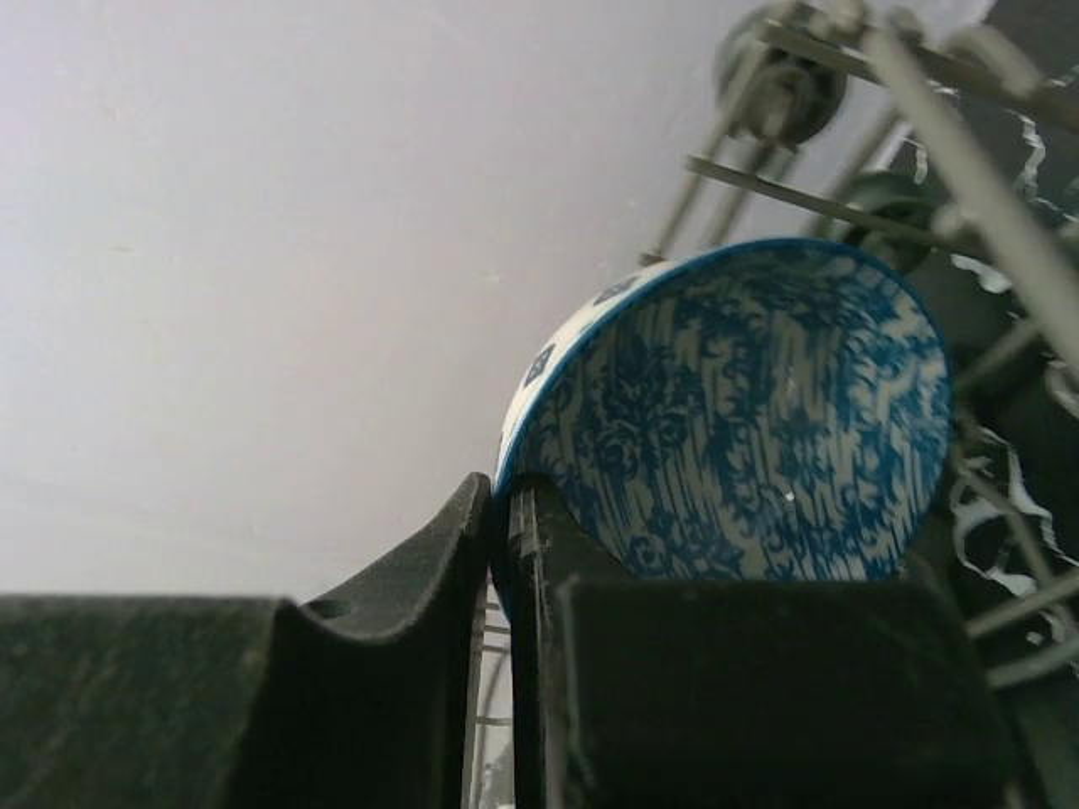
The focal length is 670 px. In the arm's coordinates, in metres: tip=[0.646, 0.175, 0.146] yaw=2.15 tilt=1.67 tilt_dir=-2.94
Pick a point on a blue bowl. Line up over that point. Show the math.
Blue bowl: pixel (735, 417)
Spot straight below the gripper: (910, 572)
Offset right in the picture ≈ 0.019 m (measured parallel to the ground, though from here the point appears left of the landing spot)
Offset up in the picture ≈ 0.024 m
Picture right, in the arm's axes = (cos(yaw), sin(yaw)) = (cos(2.15), sin(2.15)) = (-0.547, 0.837)
Picture up, in the arm's axes = (-sin(yaw), cos(yaw)) = (-0.837, -0.547)
Move = offset right × picture right + offset up × picture up = 0.019 × (-0.547, 0.837) + 0.024 × (-0.837, -0.547) = (-0.030, 0.003) m
Target = tip + move = (0.646, 0.175) + (-0.030, 0.003) = (0.616, 0.178) m
Distance to move = √((-0.030)² + 0.003²) = 0.030 m
Lined up already (within 0.02 m)? 0.030 ≥ 0.02, so no
